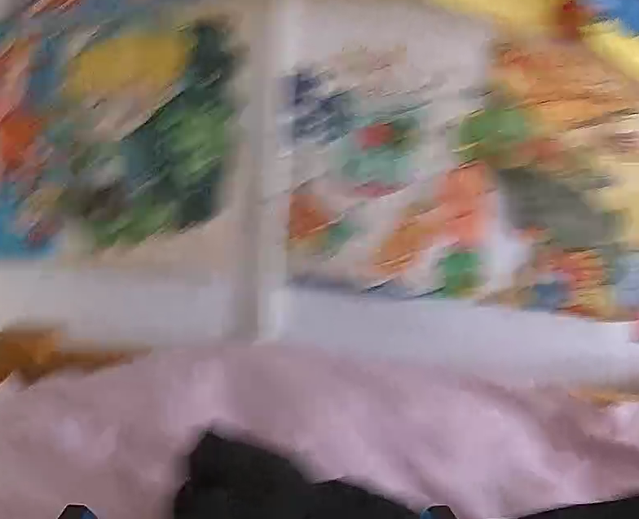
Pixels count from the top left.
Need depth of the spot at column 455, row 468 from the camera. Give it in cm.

~39.8 centimeters

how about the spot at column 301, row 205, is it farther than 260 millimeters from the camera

yes

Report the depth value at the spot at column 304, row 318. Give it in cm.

~65.2 centimeters

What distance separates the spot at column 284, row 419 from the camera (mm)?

~404 millimeters

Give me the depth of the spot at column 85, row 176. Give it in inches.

~24.5 inches

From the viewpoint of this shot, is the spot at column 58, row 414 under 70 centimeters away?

yes

